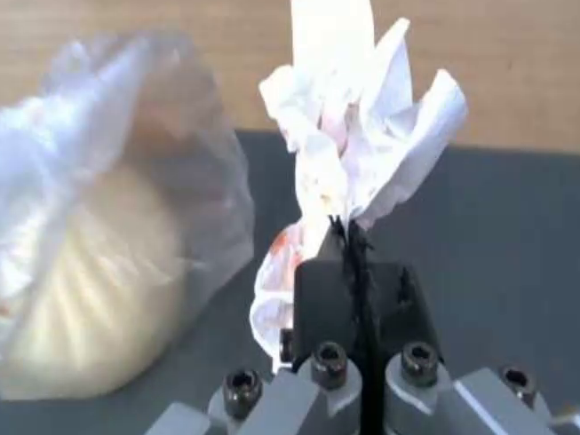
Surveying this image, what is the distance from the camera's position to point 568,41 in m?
0.25

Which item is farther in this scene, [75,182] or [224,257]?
[224,257]

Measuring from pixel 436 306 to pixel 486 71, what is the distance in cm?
12.0

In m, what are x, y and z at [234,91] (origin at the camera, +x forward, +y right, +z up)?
(0.252, -0.032, 0.054)

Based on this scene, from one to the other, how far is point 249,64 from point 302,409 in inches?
8.32

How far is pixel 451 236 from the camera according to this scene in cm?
19.2

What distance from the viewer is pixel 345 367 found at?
90 mm

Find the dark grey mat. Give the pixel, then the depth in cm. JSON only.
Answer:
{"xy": [574, 258], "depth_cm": 18.2}

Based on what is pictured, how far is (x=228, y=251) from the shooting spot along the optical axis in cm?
17.9

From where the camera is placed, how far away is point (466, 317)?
174 millimetres

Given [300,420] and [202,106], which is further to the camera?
[202,106]

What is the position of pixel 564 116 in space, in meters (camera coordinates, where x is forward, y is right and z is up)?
(0.221, 0.143, 0.040)

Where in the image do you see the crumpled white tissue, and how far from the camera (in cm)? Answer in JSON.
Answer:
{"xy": [356, 122], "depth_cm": 14.5}

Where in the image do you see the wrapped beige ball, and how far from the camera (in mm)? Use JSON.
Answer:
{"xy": [80, 286], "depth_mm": 142}

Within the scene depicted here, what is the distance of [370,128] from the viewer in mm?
144

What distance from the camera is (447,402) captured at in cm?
8.0

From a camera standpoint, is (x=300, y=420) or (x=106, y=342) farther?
(x=106, y=342)

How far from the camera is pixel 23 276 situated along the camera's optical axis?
0.381 feet

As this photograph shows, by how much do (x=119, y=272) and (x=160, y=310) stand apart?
0.02m

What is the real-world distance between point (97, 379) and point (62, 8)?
233 millimetres
